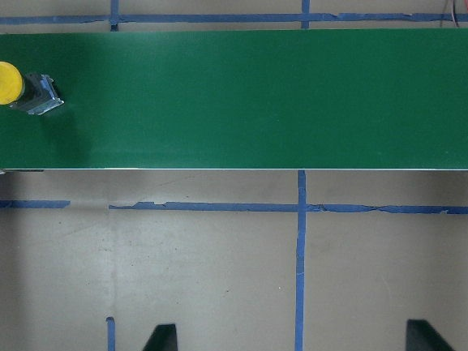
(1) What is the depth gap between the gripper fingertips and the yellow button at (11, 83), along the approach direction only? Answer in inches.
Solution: About 8.0 in
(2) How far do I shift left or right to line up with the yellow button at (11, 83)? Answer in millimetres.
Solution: Left 245 mm
